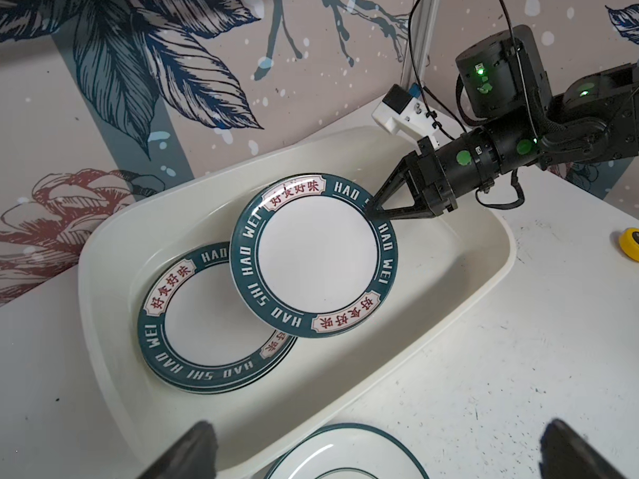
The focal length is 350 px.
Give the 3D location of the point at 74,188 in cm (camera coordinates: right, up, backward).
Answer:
(-29.5, 5.9, -49.4)

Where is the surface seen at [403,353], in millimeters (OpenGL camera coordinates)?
(82, -103, -336)

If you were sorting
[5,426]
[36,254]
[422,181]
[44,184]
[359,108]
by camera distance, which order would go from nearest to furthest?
[422,181], [5,426], [44,184], [36,254], [359,108]

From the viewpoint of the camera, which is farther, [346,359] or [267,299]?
[346,359]

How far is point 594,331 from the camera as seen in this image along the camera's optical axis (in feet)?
1.443

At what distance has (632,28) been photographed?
49.0 centimetres

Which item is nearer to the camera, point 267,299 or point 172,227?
point 267,299

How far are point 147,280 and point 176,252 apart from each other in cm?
4.7

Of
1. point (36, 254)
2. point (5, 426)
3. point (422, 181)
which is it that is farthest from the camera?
point (36, 254)

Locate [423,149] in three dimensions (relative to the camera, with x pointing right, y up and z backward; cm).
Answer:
(10.8, 8.6, -35.0)

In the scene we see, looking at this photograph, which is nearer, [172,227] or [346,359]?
[346,359]

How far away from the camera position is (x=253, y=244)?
399 millimetres

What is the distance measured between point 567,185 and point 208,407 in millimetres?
691

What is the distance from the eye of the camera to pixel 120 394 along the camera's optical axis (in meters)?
0.331

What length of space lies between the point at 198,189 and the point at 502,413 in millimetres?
455

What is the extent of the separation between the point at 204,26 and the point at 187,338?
1.218 feet

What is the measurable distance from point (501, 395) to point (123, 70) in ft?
1.883

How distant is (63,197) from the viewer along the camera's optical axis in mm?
490

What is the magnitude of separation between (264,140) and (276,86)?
0.297 ft

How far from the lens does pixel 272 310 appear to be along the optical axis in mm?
372

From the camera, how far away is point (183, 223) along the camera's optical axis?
509 mm

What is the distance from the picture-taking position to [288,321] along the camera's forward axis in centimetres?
36.8

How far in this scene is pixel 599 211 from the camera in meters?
0.583
